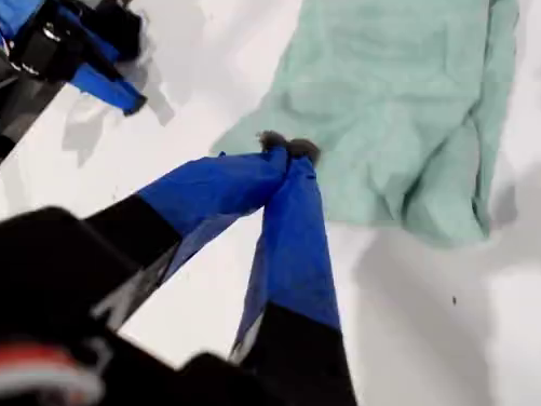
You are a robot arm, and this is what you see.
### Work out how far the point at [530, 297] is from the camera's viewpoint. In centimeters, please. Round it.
28 centimeters

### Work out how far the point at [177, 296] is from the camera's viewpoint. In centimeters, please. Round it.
40 centimeters

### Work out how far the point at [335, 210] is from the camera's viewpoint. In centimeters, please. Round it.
34 centimeters

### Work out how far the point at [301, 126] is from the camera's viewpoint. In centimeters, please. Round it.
37 centimeters

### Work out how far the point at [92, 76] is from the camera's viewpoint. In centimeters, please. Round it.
46 centimeters

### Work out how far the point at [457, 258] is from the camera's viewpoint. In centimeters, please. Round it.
30 centimeters

